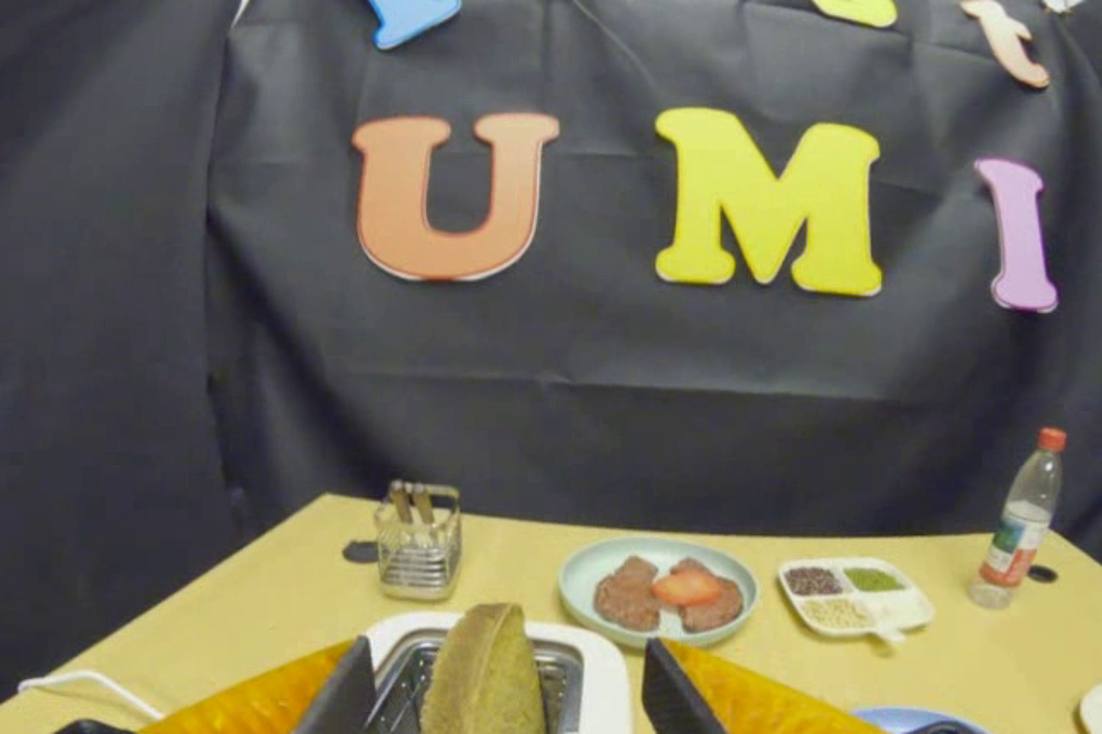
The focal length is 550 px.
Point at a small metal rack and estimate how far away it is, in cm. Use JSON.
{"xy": [420, 539], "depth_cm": 49.9}
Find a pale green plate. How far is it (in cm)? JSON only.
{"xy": [657, 567], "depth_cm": 57.3}
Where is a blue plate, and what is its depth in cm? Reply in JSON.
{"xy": [914, 717], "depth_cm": 24.9}
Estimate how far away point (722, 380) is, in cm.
76.7
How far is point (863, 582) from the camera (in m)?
0.499
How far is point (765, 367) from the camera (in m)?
0.756
